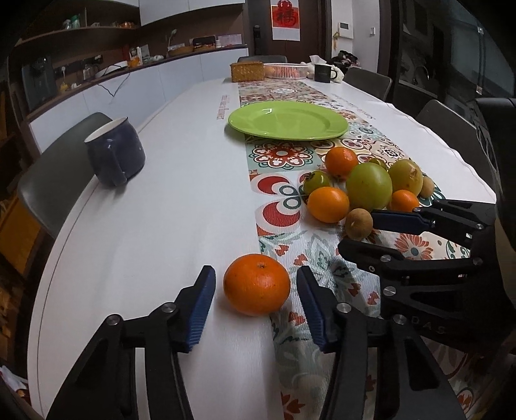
If the robot picked up the dark blue mug at 115,151 and carried it over to the black mug at 323,70, would it move up or down in the image? up
Looking at the picture, is the orange at 257,283 down or up from the black mug at 323,70? Just say which. down
Regarding the picture, is the dark blue mug at 115,151 down or up from the wicker box at 248,70? down
What depth direction, closer to the camera or farther from it, takes the black mug at 323,70 to the dark blue mug at 115,151? closer
Judging by depth from the camera, is the dark blue mug at 115,151 farther or closer than the wicker box at 248,70? closer
Which direction, right or left, gets the dark blue mug at 115,151 over to the orange at 257,283? right
Toward the dark blue mug at 115,151: must the wicker box at 248,70 shift left or right in the frame? left
